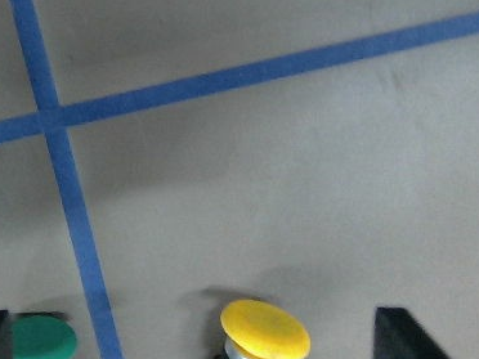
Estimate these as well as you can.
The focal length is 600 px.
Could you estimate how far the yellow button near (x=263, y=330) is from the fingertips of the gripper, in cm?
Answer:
11.3
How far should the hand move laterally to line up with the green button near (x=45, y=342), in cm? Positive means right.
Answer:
-5.7
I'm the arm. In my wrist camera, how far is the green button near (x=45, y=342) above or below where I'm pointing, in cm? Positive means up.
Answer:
-5.4
